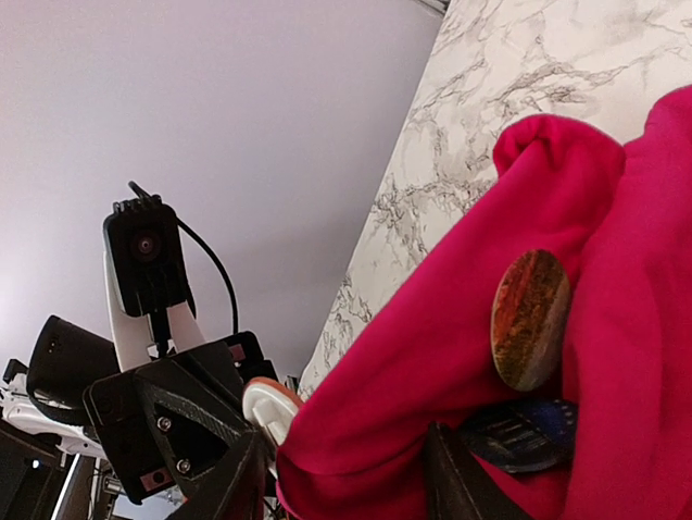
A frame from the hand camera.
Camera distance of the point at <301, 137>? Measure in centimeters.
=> approx. 56 centimeters
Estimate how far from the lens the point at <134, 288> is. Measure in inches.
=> approx. 6 inches
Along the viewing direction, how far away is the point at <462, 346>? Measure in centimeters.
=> approx. 9 centimeters
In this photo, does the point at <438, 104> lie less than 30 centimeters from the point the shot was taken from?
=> nope
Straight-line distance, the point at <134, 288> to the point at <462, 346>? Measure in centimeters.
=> approx. 14 centimeters
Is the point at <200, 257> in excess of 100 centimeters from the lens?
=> nope
